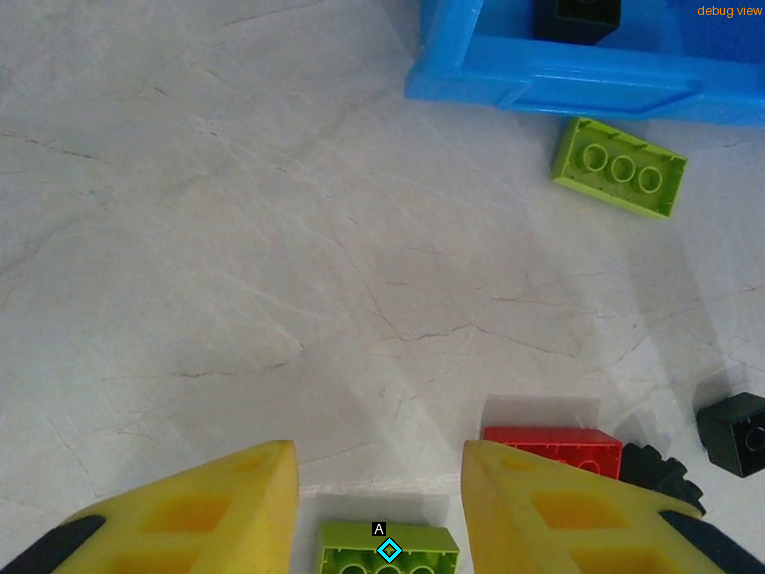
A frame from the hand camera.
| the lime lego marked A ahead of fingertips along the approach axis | 67 millimetres |
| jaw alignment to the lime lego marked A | 5 millimetres to the right / 123 millimetres down |
